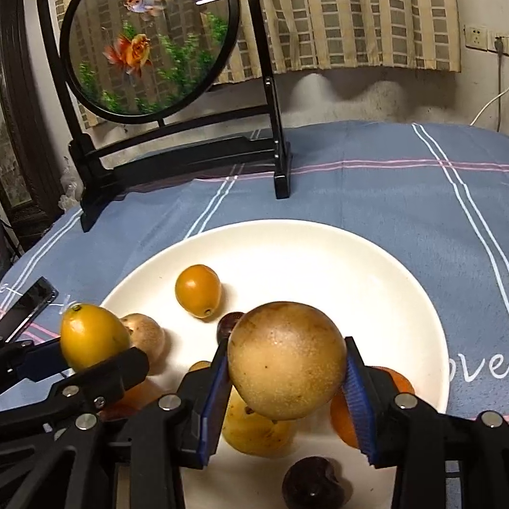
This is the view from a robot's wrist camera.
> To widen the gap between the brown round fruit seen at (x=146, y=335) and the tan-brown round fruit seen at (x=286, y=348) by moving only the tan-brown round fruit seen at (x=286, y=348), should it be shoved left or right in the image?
Right.
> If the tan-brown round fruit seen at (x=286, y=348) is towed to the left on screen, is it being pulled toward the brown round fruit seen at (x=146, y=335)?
Yes.
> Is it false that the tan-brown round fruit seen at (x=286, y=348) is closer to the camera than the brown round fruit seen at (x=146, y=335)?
No.
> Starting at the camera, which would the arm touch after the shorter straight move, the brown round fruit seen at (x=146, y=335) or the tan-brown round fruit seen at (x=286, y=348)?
The tan-brown round fruit.
